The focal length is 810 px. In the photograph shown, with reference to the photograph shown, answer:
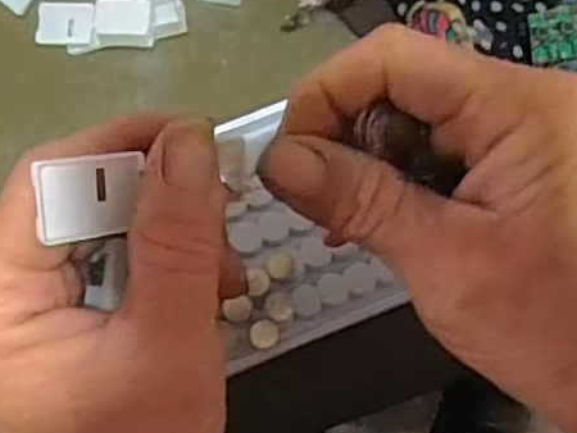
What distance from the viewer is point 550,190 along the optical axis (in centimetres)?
19.1

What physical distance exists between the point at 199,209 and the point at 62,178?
0.033 meters

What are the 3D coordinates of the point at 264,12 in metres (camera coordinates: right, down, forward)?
(-0.011, -0.094, 0.378)

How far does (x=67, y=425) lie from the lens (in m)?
0.182

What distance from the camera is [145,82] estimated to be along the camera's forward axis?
0.374 m

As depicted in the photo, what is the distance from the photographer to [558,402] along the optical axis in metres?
0.201

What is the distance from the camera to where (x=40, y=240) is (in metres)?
0.185

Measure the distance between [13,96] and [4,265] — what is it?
8.32 inches

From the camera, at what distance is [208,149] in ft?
0.642

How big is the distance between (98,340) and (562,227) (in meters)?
0.112

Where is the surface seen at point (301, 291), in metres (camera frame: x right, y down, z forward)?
(0.005, 0.029, 0.316)

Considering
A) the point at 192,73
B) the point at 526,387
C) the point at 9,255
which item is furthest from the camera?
the point at 192,73

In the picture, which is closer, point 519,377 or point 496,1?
point 519,377

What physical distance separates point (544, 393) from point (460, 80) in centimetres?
8.0

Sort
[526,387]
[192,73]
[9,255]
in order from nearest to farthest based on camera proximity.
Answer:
[9,255] < [526,387] < [192,73]

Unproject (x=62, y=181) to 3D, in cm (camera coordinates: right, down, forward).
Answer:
(-5.2, -0.8, 18.8)

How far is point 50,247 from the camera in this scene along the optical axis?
189 millimetres

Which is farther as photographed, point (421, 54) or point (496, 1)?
point (496, 1)

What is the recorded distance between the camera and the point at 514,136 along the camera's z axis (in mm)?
192

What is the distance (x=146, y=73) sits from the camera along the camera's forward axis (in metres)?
0.374

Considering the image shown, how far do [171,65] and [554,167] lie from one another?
225mm
